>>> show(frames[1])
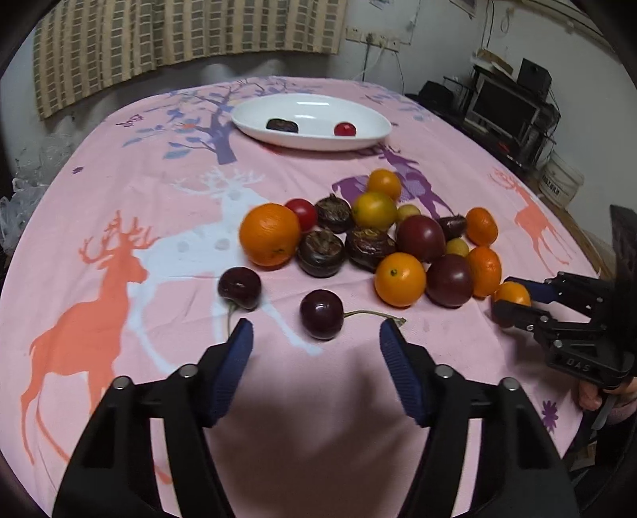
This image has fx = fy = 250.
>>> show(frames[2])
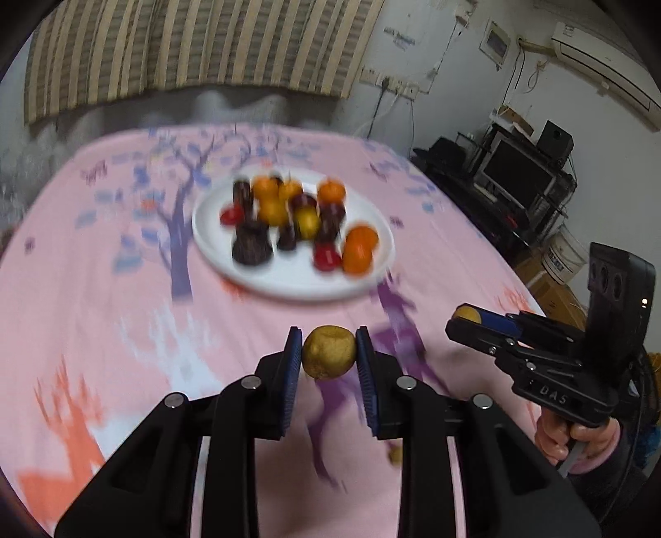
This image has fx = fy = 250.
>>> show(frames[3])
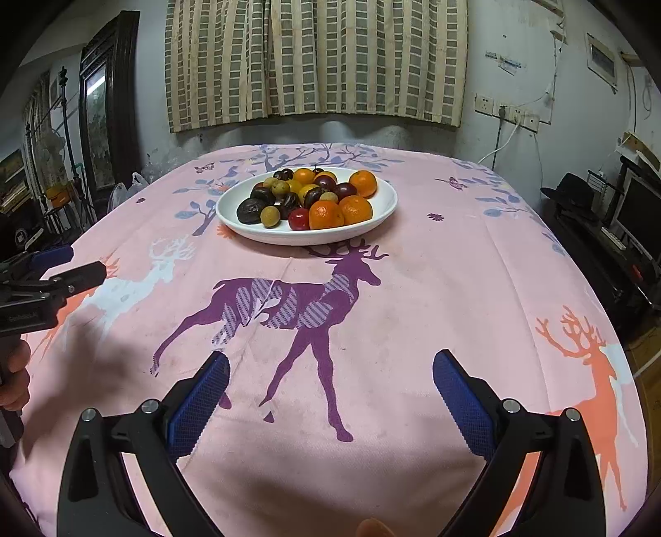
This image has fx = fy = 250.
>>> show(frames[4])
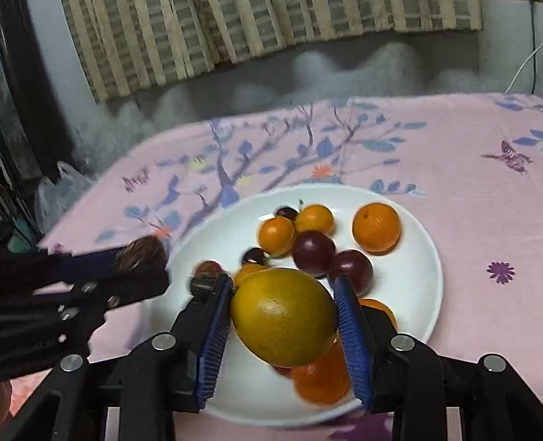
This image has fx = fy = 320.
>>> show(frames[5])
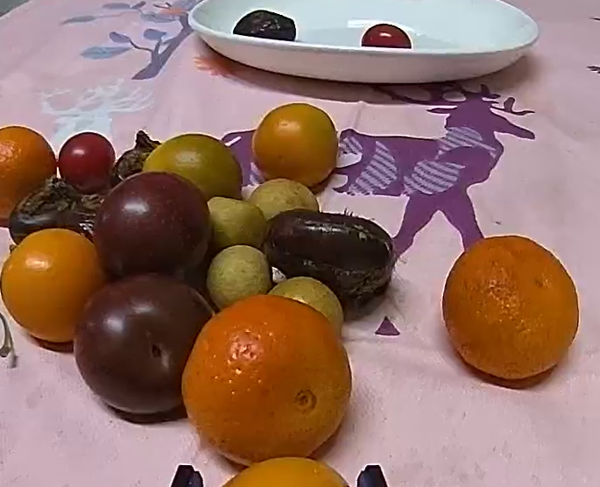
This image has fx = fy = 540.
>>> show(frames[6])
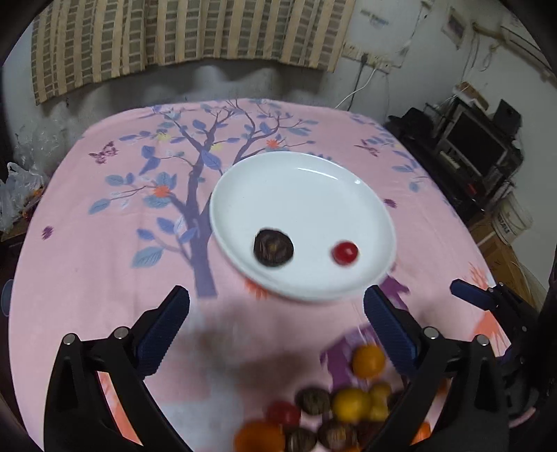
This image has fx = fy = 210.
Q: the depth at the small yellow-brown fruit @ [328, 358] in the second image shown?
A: I'd say 4.4 inches.
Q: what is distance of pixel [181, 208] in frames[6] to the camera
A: It's about 10.8 inches away.
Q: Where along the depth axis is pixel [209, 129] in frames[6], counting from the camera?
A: 15.6 inches from the camera.
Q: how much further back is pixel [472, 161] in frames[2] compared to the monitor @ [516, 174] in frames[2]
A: Roughly 8.5 inches farther from the camera.
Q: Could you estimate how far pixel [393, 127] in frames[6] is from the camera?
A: Roughly 42.6 inches.
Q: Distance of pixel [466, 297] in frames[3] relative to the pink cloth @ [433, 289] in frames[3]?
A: My estimate is 1.4 inches.
